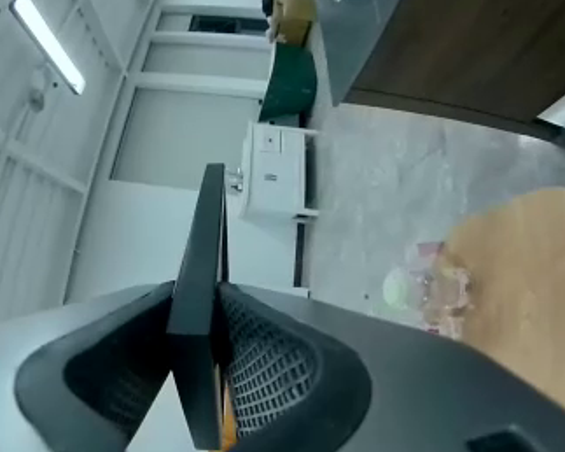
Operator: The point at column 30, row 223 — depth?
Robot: 73.7 in
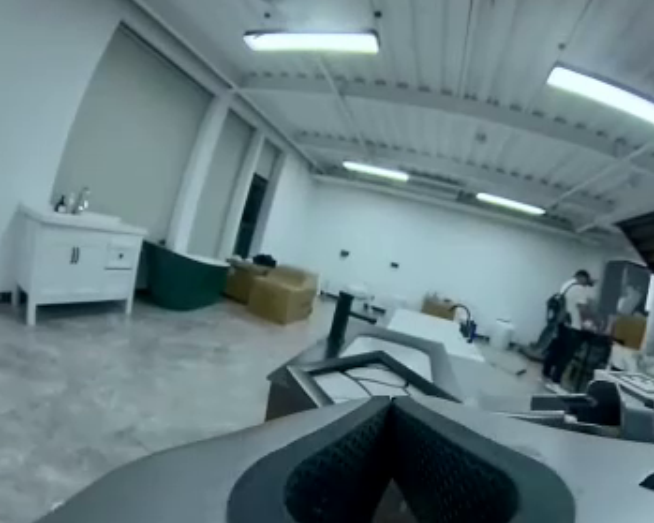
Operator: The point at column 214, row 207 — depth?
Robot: 164.3 in
